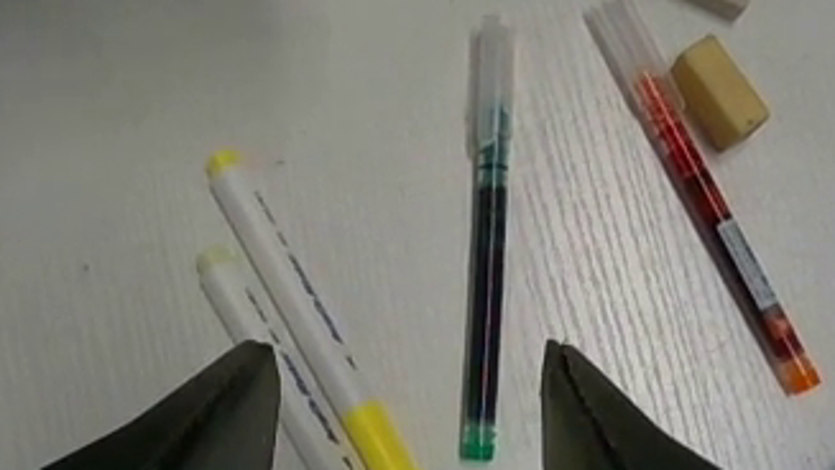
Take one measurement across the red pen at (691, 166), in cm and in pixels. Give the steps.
Physical size ≈ 14.0 cm
Edge pixels: (604, 4), (812, 388)
Size in pixels = sqrt((812 - 604)^2 + (388 - 4)^2) = 437 px
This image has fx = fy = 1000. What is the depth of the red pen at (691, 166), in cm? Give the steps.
Distance = focal length * physical size / size in pixels = 1000 * 14.0 / 437 = 32.0 cm
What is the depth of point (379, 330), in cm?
31.5
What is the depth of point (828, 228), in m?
0.324
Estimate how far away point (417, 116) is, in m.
0.329
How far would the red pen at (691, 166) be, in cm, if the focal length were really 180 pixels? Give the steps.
Distance = focal length * physical size / size in pixels = 180 * 14.0 / 437 = 5.8 cm
